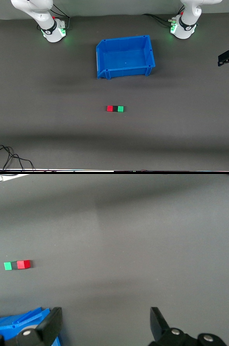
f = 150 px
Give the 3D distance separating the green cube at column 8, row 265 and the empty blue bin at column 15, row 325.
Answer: Straight line: 10.6 inches.
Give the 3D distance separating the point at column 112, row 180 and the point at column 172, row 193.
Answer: Straight line: 8.9 inches.
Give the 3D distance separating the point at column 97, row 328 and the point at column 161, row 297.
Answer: Straight line: 12.6 inches.
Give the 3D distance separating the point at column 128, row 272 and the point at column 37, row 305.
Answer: Straight line: 18.4 inches.
